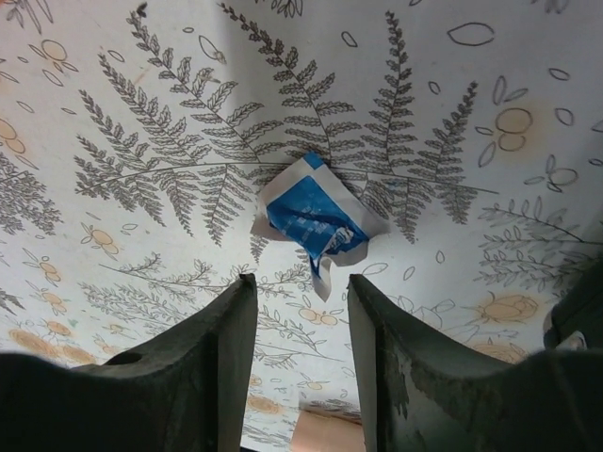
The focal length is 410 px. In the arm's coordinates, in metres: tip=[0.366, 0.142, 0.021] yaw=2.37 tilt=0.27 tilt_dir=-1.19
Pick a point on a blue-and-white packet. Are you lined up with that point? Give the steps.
Blue-and-white packet: at (313, 214)
Spot straight below the gripper: (306, 266)
Offset right in the image ≈ 0.000 m
Offset up in the image ≈ 0.021 m
Image right, in the arm's axes = (cos(yaw), sin(yaw)) = (cos(2.37), sin(2.37)) = (-0.717, 0.697)
Image up, in the arm's axes = (-sin(yaw), cos(yaw)) = (-0.697, -0.717)
Move = offset right × image right + offset up × image up = 0.000 × (-0.717, 0.697) + 0.021 × (-0.697, -0.717) = (-0.015, -0.015) m
New position = tip + move = (0.366, 0.142) + (-0.015, -0.015) = (0.351, 0.127) m
Distance to move = √((-0.015)² + (-0.015)²) = 0.021 m
Lined up (within 0.02 m)? 0.021 ≥ 0.02, so no
